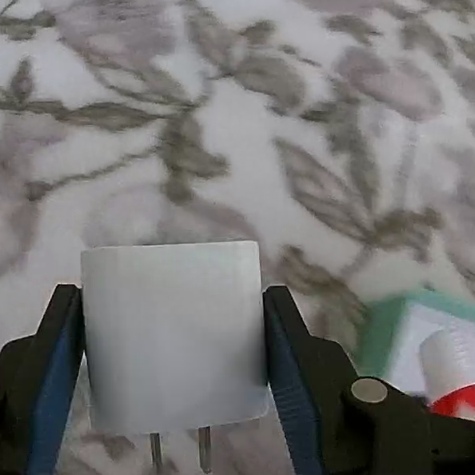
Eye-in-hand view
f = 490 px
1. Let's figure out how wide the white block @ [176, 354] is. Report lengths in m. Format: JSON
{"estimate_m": 0.039}
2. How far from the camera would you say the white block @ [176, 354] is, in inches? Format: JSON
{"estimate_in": 3.9}
